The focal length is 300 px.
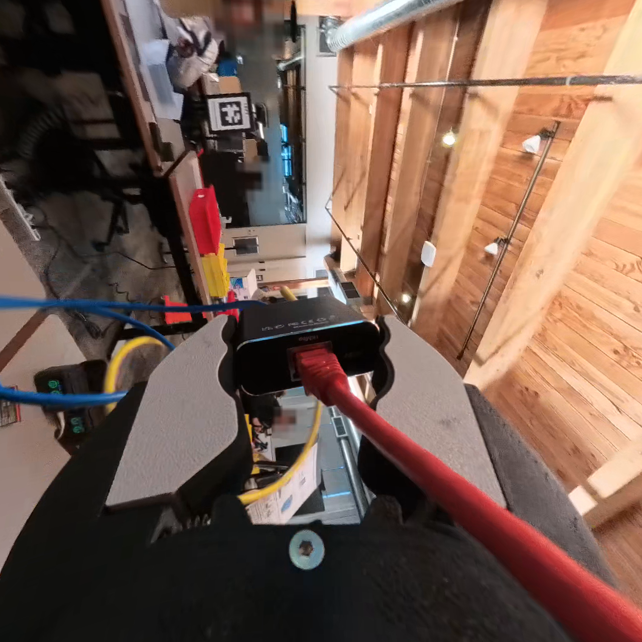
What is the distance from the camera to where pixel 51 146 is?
5.592 feet

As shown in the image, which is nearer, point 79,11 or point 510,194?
point 79,11

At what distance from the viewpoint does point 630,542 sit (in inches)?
84.17

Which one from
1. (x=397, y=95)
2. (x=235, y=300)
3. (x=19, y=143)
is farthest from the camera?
(x=397, y=95)

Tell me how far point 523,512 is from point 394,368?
1.82 inches

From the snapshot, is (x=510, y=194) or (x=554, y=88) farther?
(x=510, y=194)

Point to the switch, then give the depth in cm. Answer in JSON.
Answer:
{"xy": [304, 340], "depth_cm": 10.8}

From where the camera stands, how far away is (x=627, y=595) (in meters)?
2.165

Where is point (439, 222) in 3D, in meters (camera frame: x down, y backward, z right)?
(-1.033, -3.432, 1.276)

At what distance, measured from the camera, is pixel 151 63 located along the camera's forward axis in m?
1.294

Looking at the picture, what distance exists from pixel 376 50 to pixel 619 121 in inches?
180.00

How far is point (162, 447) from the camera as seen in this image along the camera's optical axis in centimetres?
6.7

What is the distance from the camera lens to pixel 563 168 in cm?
207.5

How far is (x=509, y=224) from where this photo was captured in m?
3.009

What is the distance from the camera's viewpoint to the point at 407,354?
103 millimetres

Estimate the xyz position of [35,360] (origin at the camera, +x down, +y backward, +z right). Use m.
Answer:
(0.070, -0.493, -0.488)

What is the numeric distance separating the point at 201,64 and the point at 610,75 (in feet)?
7.058

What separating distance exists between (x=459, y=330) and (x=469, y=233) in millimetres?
1141
